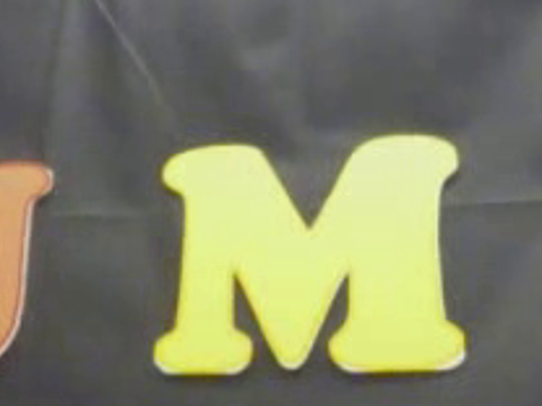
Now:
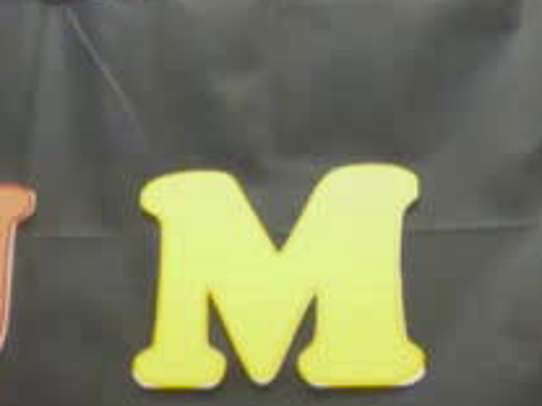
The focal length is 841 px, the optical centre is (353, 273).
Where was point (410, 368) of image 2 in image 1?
[449, 351]
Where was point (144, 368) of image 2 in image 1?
[166, 353]
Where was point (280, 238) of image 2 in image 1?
[310, 214]
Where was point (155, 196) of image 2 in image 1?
[178, 172]
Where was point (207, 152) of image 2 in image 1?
[233, 126]
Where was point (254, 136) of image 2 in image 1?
[283, 109]
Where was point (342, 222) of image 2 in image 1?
[375, 196]
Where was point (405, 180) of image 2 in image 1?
[442, 152]
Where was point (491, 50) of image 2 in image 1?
[532, 16]
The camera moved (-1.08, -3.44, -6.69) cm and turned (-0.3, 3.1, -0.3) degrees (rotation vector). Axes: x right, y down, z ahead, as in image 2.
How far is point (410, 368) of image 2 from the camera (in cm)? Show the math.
Match in image 1: (449, 351)
Lens distortion: too large to triangulate
Estimated depth ≈ 97.0 cm
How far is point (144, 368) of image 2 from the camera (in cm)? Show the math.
Match in image 1: (166, 353)
Lens distortion: too large to triangulate
Estimated depth ≈ 98.9 cm
